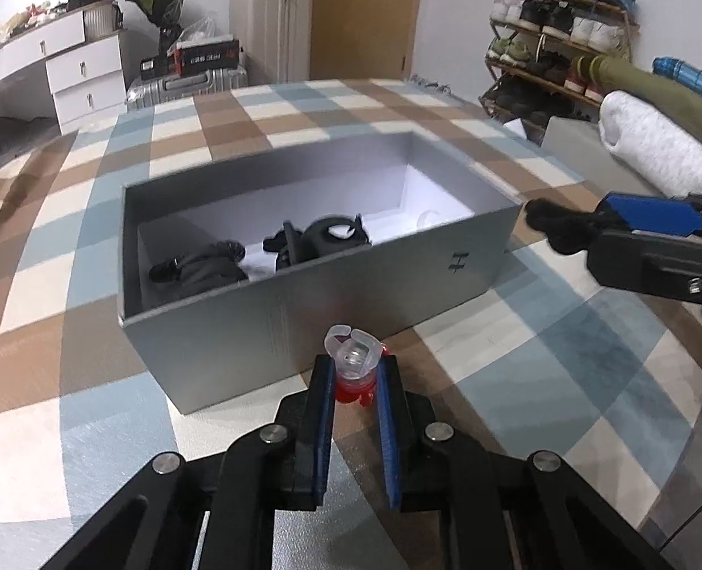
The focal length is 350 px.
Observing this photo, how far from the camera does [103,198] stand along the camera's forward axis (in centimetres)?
24.8

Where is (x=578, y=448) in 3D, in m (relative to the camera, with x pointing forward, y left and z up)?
(0.130, -0.110, -0.080)

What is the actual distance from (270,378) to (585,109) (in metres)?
1.651

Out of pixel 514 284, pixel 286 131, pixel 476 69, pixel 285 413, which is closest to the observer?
pixel 285 413

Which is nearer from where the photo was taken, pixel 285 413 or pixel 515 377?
pixel 285 413

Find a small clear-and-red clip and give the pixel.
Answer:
[353, 368]

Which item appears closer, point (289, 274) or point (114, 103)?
point (289, 274)

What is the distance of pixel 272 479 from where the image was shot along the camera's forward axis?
2.67 inches

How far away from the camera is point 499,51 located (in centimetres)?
117.9

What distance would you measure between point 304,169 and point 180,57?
1176 mm

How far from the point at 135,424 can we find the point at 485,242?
183mm

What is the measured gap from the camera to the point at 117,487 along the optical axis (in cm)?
10.3

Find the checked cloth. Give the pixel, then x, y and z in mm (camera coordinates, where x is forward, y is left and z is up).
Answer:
(497, 363), at (165, -75, -41)

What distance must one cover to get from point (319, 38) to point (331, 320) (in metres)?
2.090

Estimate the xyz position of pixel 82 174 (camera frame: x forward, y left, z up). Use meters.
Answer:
(0.280, 0.288, 0.117)

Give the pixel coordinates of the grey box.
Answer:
(297,312)

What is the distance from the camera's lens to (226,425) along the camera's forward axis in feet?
0.436

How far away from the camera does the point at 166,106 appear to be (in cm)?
43.1

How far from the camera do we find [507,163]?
1.148ft

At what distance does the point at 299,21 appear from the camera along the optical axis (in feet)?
3.791
